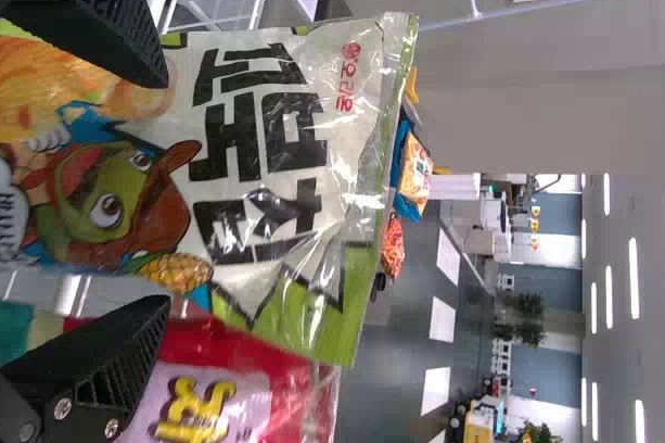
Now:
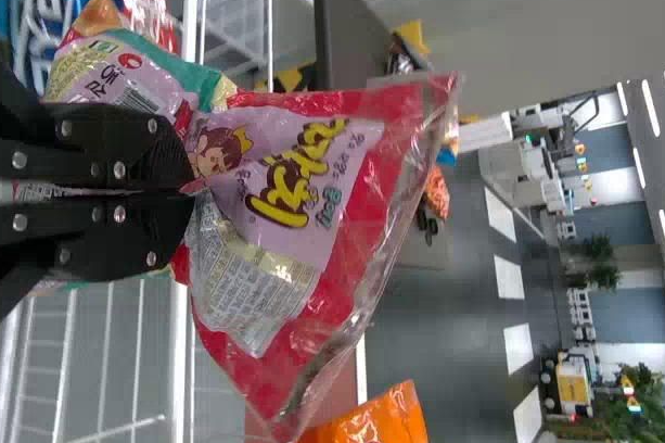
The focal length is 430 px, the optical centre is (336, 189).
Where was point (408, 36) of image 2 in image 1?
hidden
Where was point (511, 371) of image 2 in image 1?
[424, 412]
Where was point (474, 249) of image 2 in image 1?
[417, 286]
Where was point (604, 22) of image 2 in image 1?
[592, 118]
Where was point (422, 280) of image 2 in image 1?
hidden
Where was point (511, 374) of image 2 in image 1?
[423, 414]
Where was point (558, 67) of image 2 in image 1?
[538, 147]
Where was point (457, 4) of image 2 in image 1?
[457, 63]
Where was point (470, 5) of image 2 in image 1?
[470, 68]
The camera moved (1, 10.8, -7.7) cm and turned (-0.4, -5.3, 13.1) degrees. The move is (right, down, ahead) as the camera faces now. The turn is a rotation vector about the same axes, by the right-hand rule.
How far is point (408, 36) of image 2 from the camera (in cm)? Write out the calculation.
Match in image 1: hidden, so can't triangulate
Depth by eye ≈ 151.7 cm
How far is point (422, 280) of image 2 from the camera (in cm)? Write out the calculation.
Match in image 1: hidden, so can't triangulate
Depth by eye ≈ 342.7 cm
